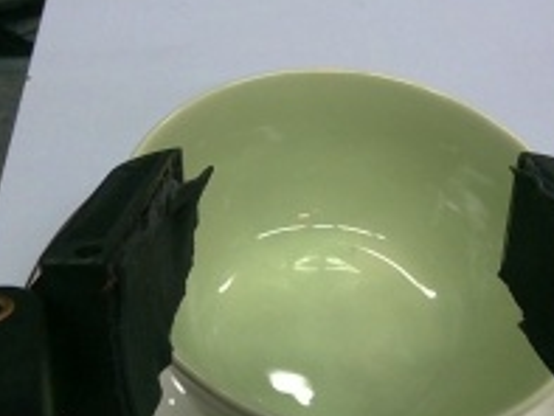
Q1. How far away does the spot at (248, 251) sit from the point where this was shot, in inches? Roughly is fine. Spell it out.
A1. Nine inches

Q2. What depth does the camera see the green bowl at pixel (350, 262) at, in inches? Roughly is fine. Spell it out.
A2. Nine inches

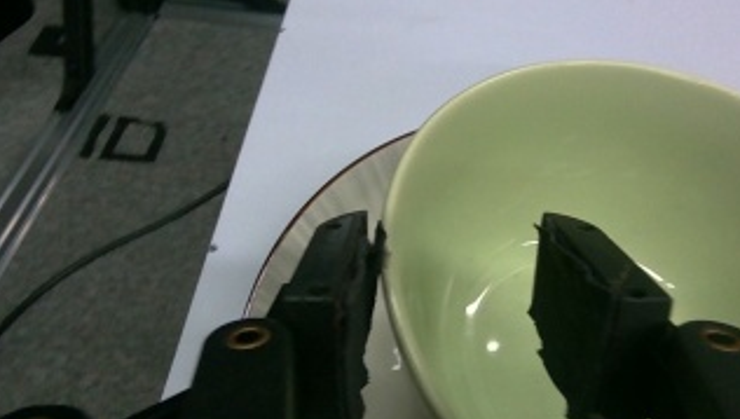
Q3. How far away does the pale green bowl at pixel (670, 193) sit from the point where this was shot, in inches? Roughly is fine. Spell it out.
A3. Six inches

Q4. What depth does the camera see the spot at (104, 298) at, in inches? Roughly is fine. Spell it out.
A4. Thirty-four inches

